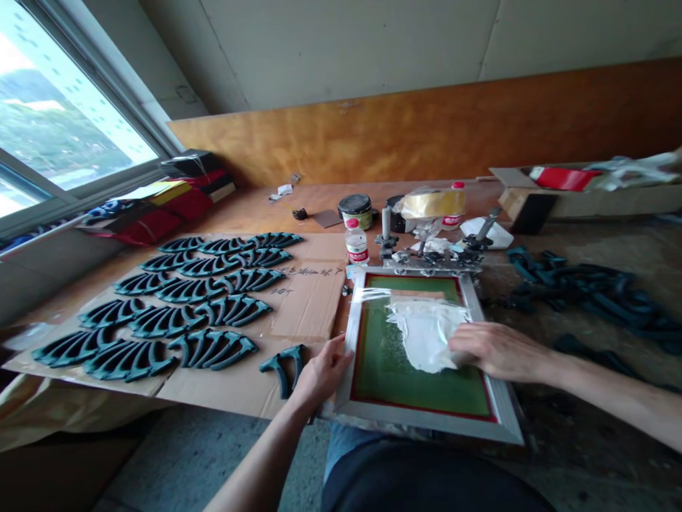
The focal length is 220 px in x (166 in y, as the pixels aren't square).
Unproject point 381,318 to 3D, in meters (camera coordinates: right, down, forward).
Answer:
(0.085, 0.174, 0.465)

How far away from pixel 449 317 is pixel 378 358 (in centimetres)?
17.5

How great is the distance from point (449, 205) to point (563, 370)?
0.307 m

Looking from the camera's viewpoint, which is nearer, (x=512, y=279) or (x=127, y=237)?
(x=512, y=279)

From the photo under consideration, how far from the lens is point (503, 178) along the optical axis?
2.389ft

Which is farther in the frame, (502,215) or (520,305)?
(502,215)

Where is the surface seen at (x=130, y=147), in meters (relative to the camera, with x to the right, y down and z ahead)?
(-1.399, -0.954, 1.418)

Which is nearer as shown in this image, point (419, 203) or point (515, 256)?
point (419, 203)

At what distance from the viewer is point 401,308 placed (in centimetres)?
47.2

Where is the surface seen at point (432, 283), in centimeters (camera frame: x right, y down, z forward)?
(21.5, 8.4, 51.0)

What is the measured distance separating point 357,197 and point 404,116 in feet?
1.795

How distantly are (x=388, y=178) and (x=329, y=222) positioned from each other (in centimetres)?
57.5

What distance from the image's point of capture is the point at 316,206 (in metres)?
1.092

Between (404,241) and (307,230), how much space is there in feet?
1.342

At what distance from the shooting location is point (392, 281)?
0.527 m

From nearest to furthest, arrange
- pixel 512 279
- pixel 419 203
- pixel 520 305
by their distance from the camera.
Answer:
pixel 419 203 < pixel 520 305 < pixel 512 279

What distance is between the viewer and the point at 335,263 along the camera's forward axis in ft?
2.440

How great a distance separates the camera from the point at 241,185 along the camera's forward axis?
1.464 meters

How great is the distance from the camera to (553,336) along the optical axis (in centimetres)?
47.8

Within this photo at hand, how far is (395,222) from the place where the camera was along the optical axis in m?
0.794

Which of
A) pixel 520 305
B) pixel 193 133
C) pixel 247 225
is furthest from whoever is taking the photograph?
pixel 193 133

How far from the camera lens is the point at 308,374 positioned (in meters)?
0.350

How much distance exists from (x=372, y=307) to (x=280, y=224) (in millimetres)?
708
